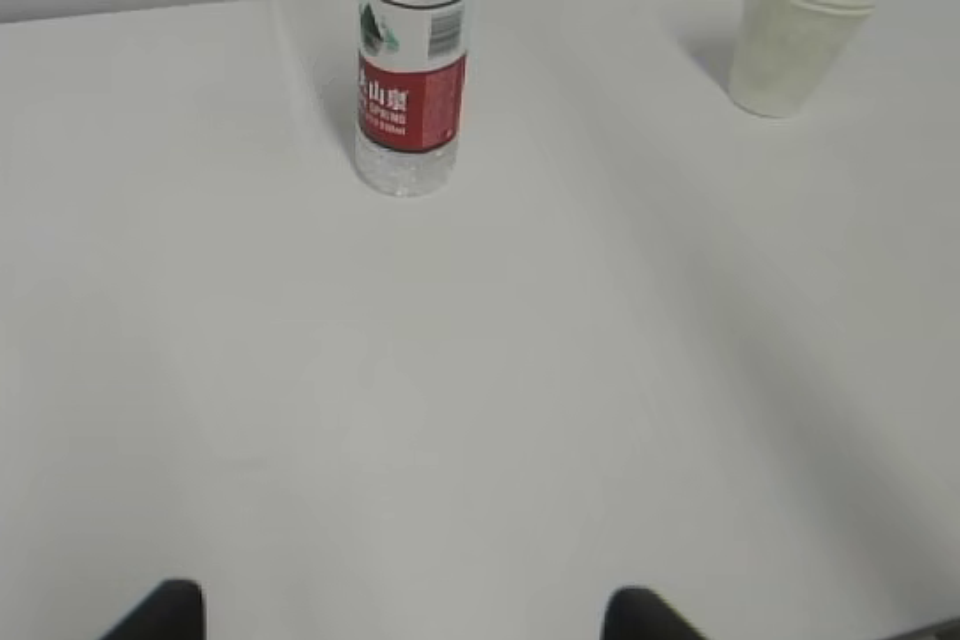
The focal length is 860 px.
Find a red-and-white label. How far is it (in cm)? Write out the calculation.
Pixel: (411, 89)
Edge pixels: (361, 76), (464, 76)
Apparent size = 464 - 361 = 103 px
Physical size ≈ 4.7 cm
Depth = focal length · physical size / apparent size = 860 · 4.7 / 103 = 39.2 cm
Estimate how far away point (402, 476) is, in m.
0.34
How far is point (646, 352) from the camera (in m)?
0.39
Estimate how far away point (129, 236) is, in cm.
42.8
